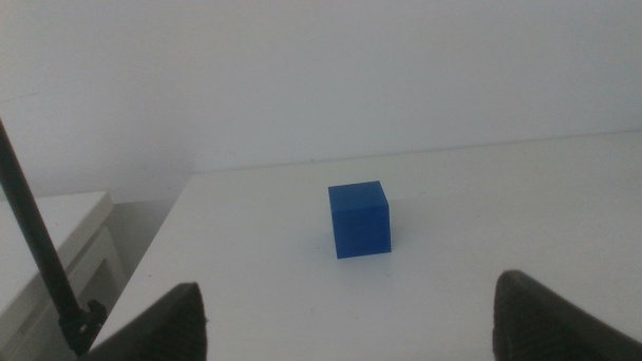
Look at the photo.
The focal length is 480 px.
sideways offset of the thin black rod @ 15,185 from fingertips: left: 26 centimetres
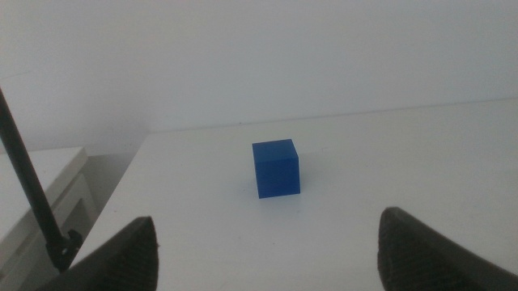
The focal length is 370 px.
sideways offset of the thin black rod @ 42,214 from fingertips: left: 25 centimetres
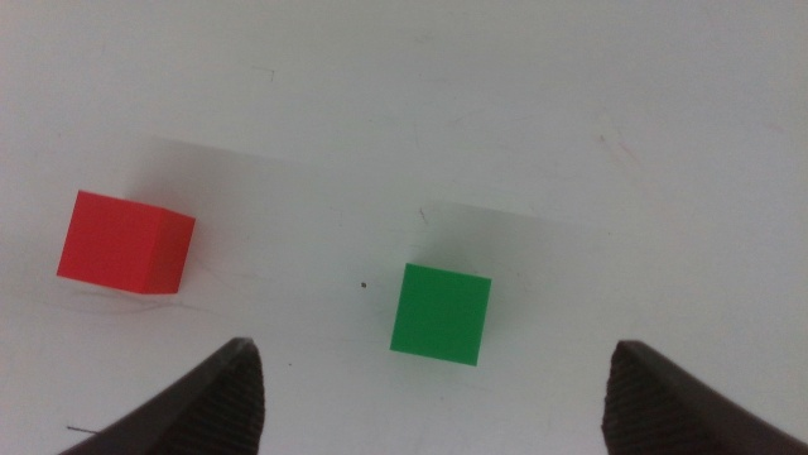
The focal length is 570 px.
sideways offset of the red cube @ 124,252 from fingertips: left: 16 centimetres
